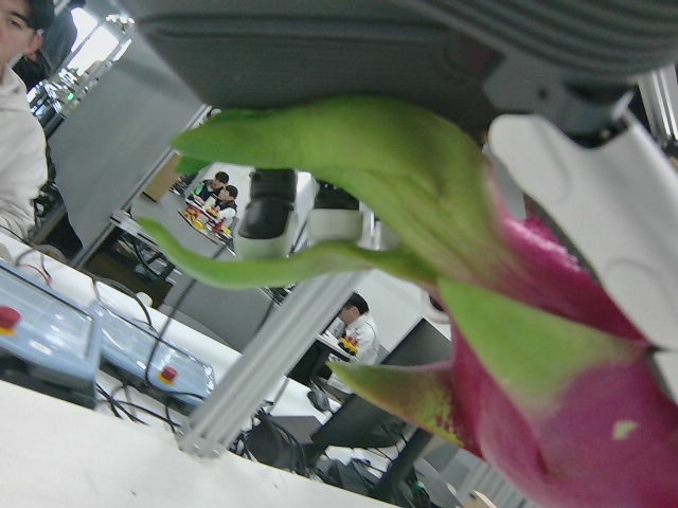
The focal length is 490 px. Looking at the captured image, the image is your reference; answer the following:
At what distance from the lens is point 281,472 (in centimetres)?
76.9

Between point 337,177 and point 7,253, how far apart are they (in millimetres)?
1035

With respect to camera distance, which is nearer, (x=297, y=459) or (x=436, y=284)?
(x=436, y=284)

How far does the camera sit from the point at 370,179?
11.1 cm

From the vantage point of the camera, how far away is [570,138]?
0.08m

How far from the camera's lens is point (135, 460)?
1.761 feet

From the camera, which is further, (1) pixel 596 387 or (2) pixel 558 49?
(1) pixel 596 387

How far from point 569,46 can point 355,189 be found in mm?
58

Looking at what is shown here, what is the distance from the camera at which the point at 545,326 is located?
10.8 cm

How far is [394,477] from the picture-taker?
1.12 meters

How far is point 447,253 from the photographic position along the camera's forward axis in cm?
11.5

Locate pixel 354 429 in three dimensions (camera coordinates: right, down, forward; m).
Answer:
(0.029, 0.376, 1.038)

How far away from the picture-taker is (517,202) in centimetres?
11.1

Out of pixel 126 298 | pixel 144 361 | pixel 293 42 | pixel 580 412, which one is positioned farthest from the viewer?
pixel 126 298

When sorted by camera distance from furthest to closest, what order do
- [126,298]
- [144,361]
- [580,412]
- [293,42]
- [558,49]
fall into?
1. [126,298]
2. [144,361]
3. [580,412]
4. [293,42]
5. [558,49]

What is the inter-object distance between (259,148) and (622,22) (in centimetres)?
7.5

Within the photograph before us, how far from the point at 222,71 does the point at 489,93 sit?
51 millimetres

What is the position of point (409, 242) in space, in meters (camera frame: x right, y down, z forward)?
(0.017, -0.002, 0.118)

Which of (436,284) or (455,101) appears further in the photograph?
(436,284)

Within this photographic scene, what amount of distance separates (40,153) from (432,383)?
1.44 metres

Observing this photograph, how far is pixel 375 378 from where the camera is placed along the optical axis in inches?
6.93

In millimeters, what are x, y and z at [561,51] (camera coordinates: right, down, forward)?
(29, -27, 65)

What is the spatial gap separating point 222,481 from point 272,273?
0.56 metres
